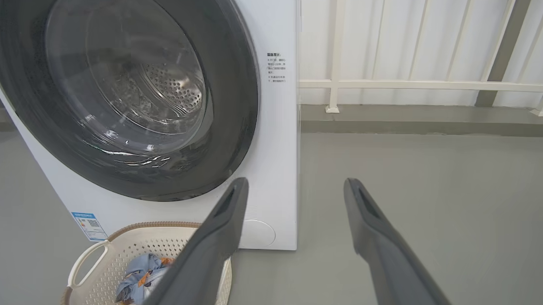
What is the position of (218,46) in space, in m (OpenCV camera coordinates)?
(-0.075, -0.149, 0.341)

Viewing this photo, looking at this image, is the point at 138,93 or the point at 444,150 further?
the point at 444,150

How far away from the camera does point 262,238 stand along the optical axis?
58.7 cm

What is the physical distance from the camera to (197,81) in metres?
0.438

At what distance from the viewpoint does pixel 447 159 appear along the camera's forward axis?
94.9cm

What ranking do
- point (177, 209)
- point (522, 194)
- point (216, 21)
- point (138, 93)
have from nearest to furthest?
point (216, 21)
point (138, 93)
point (177, 209)
point (522, 194)

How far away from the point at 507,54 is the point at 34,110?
5.408 feet

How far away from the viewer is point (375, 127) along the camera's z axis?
1157 millimetres

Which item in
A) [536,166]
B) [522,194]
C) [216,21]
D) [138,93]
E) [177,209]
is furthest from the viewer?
[536,166]

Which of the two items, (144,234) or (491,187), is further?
(491,187)

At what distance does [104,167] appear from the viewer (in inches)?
19.24

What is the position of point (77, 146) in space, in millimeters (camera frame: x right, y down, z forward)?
(-373, -12, 477)

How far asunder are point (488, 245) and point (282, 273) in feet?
1.802

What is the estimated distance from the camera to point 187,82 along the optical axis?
0.446 m

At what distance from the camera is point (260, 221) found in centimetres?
55.9

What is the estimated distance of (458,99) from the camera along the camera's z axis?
1202 millimetres

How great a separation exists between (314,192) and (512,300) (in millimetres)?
545

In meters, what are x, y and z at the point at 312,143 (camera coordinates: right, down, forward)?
(0.191, -0.042, 1.123)

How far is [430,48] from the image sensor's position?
1.066 metres

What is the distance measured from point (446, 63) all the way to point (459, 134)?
35.2 centimetres

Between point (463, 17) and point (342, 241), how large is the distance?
44.10 inches

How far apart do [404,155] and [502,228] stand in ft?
1.392
